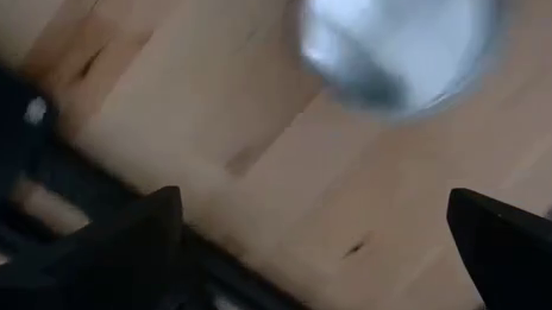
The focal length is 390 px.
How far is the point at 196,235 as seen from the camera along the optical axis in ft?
0.85

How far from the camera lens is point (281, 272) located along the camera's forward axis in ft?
0.90

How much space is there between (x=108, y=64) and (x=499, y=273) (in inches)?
8.38

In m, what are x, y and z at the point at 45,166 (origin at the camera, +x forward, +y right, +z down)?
(0.220, -0.130, 0.007)

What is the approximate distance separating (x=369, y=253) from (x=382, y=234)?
1.7cm

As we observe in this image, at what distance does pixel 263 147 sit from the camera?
0.797ft

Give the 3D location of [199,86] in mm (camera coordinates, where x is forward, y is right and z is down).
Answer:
(227, -45, -41)

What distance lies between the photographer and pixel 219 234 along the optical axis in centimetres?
26.1

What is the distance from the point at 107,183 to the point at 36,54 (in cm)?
8.3

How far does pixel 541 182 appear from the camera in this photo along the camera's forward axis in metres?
0.27

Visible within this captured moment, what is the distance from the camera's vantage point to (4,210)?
0.23 meters

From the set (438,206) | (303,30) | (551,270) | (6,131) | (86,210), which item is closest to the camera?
(551,270)

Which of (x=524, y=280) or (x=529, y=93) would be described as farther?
(x=529, y=93)

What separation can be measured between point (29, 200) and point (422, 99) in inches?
8.98

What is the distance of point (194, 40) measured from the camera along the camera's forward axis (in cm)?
21.8

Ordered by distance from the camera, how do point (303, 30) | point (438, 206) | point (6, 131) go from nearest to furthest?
point (303, 30), point (6, 131), point (438, 206)

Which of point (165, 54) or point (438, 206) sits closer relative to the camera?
point (165, 54)

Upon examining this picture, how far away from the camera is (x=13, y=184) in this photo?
22.0cm

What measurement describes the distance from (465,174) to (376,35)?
0.17 m

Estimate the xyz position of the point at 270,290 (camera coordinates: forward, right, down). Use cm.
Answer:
(27.3, -0.4, 9.4)

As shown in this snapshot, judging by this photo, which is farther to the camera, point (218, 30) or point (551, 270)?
point (218, 30)

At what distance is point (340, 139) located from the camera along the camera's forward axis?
9.63 inches

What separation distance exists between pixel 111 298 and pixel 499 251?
0.08 meters
